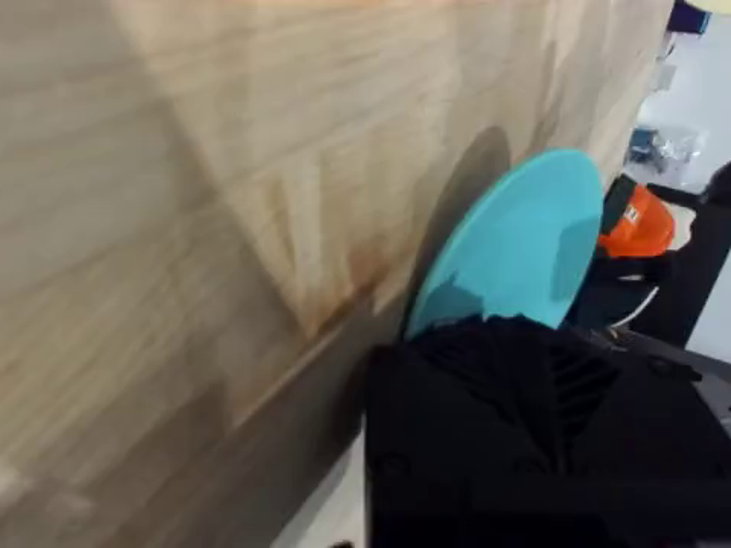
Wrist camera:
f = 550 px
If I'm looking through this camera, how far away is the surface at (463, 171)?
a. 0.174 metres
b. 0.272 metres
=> a. 0.174 metres
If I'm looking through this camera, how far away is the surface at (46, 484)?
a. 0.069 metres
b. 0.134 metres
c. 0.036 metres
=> a. 0.069 metres
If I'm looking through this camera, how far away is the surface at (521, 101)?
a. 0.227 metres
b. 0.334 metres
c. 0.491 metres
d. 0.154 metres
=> a. 0.227 metres
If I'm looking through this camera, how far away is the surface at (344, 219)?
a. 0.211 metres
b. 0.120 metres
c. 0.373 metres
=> b. 0.120 metres
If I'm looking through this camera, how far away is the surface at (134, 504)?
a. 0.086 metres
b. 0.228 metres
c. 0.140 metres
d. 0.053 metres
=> a. 0.086 metres
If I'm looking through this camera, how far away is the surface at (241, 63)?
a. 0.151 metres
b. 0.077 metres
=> b. 0.077 metres
